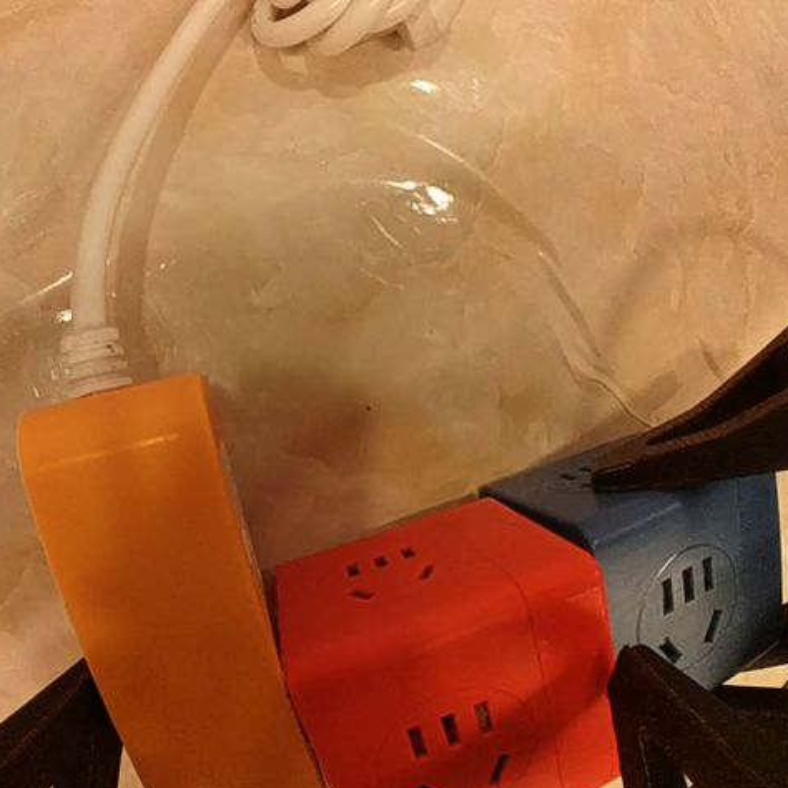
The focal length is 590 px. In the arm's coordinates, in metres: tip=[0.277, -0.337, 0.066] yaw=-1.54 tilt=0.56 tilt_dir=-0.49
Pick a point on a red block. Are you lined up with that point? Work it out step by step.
Red block: pixel (446, 639)
Spot straight below the gripper: (364, 690)
Error right in the picture: about 0.013 m
Error up in the picture: about 0.011 m
Picture right, in the arm's axes = (cos(yaw), sin(yaw)) = (cos(-1.54), sin(-1.54)) = (0.031, -1.000)
Picture up, in the arm's axes = (-sin(yaw), cos(yaw)) = (1.000, 0.031)
Move = error right * picture right + error up * picture up = 0.013 * (0.031, -1.000) + 0.011 * (1.000, 0.031) = (0.011, -0.013) m
Goal = tip + move = (0.277, -0.337) + (0.011, -0.013) = (0.288, -0.350) m
Length of the move = sqrt(0.011^2 + (-0.013)^2) = 0.017 m
Lined up (within 0.02 m)? 0.017 < 0.02, so yes
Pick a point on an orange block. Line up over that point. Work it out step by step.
Orange block: pixel (125, 466)
Spot straight below the gripper: (364, 690)
Error right in the picture: about -0.037 m
Error up in the picture: about 0.042 m
Picture right, in the arm's axes = (cos(yaw), sin(yaw)) = (cos(-1.54), sin(-1.54)) = (0.031, -1.000)
Picture up, in the arm's axes = (-sin(yaw), cos(yaw)) = (1.000, 0.031)
Move = error right * picture right + error up * picture up = -0.037 * (0.031, -1.000) + 0.042 * (1.000, 0.031) = (0.041, 0.038) m
Goal = tip + move = (0.277, -0.337) + (0.041, 0.038) = (0.318, -0.299) m
Length of the move = sqrt(0.041^2 + 0.038^2) = 0.056 m
Lined up already (within 0.02 m)? 0.056 >= 0.02, so no
